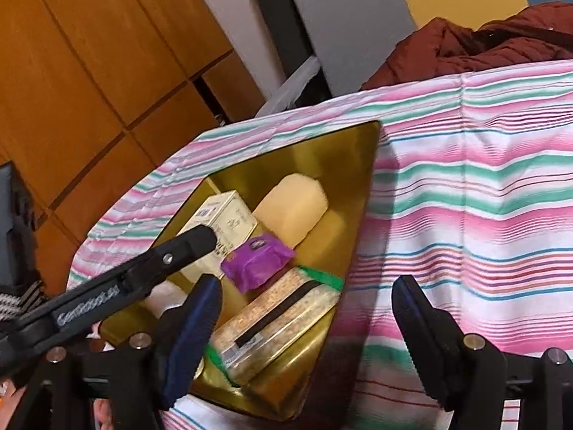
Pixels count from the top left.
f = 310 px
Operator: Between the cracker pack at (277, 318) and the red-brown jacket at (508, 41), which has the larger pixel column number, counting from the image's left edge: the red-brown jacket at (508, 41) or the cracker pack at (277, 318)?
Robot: The red-brown jacket.
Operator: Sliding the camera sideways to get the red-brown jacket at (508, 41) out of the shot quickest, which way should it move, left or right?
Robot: Left.
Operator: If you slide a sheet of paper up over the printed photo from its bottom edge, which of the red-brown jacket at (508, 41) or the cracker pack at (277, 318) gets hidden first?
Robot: The cracker pack.
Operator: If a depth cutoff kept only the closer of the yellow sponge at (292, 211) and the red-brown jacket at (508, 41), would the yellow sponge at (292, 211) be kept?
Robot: Yes.
